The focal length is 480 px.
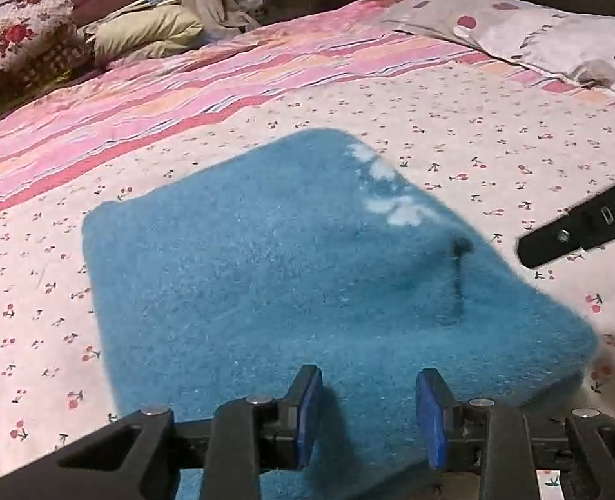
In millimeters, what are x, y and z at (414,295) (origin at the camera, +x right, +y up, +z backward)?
(44, -19, -197)

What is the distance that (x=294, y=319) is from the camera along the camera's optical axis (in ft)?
0.631

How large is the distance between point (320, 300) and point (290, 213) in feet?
0.205

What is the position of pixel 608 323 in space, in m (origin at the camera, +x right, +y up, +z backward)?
(0.182, -0.044, -0.248)

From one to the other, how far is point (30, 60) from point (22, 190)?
108.5 cm

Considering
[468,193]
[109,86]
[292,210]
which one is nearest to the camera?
[292,210]

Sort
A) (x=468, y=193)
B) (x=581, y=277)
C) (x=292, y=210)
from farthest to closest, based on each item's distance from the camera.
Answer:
(x=468, y=193), (x=581, y=277), (x=292, y=210)

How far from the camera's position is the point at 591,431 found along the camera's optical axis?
0.076m

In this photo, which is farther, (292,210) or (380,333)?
(292,210)

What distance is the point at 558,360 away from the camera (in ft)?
0.526

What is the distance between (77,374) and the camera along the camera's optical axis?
10.73 inches

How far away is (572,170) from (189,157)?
0.397m

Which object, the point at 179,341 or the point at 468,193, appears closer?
the point at 179,341

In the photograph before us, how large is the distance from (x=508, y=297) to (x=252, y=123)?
45.5 centimetres

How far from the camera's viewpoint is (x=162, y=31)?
141.4 centimetres

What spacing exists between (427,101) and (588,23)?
0.430 meters

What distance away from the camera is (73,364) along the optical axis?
0.921 ft

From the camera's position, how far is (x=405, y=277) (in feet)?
0.662

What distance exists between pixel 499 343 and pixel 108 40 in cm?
157.1

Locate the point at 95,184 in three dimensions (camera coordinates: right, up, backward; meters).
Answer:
(-0.243, 0.074, -0.506)

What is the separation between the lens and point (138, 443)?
0.081m

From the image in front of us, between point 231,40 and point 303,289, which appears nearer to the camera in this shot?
point 303,289

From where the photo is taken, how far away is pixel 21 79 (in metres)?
1.309
